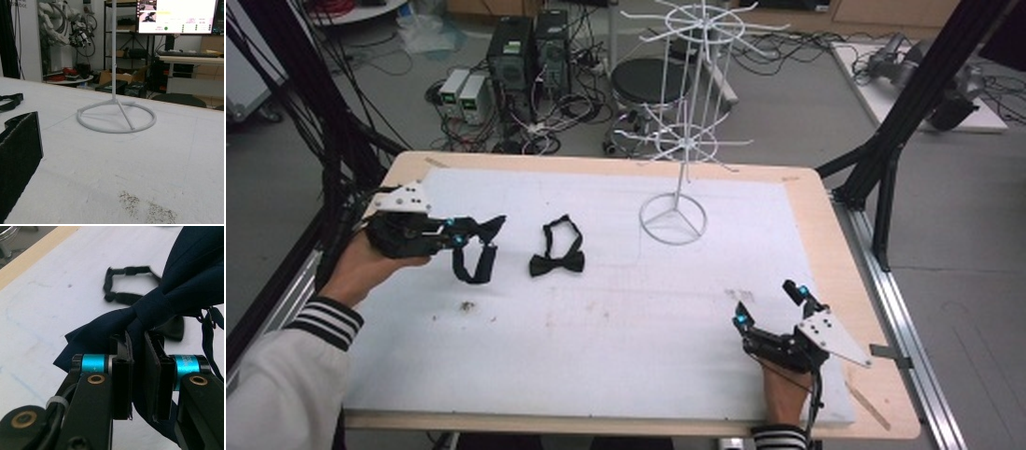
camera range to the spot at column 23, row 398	8.9 in
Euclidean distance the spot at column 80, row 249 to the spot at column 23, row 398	10.1 in
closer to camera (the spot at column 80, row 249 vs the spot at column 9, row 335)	the spot at column 9, row 335
